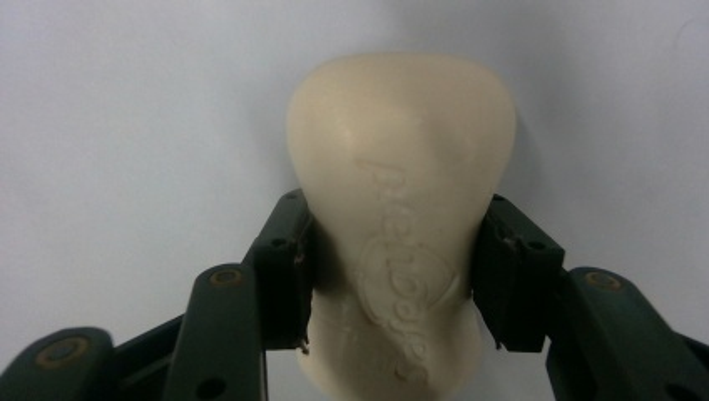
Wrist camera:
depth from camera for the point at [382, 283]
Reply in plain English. Its depth is about 0.070 m.
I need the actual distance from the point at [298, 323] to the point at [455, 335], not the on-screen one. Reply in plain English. Approximately 0.034 m.
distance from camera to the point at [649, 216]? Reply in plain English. I'd say 0.115 m.
